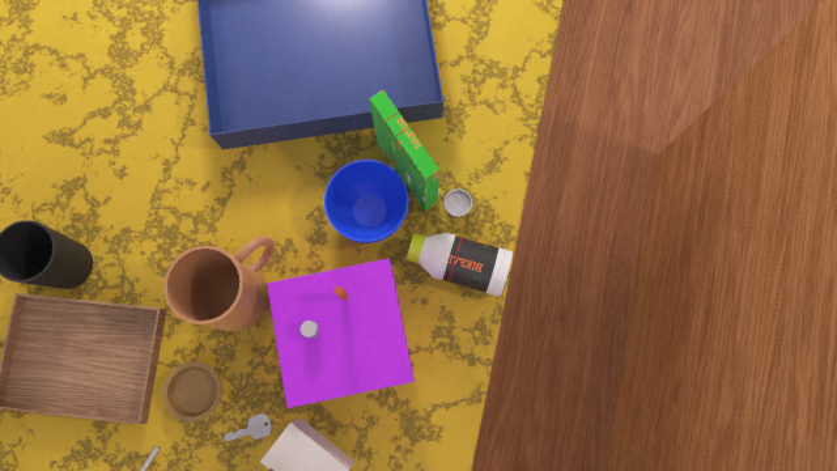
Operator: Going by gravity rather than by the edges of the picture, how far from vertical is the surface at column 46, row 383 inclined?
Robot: 90 degrees.
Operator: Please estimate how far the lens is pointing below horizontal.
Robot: 79 degrees.
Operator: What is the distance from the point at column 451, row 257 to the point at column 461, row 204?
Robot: 8.2 cm.
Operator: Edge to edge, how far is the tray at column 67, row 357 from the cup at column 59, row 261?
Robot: 1.0 cm.
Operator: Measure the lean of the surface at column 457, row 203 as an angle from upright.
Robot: 90 degrees.
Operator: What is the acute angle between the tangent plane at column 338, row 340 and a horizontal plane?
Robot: 0 degrees.
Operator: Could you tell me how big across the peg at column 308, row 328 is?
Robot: 1.5 cm.
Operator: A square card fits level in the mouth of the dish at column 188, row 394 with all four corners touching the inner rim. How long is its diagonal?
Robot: 5.1 cm.
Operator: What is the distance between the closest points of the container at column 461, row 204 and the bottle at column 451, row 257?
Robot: 2.5 cm.
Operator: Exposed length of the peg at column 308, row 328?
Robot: 1.9 cm.
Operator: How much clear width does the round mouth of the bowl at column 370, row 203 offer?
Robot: 8.4 cm.
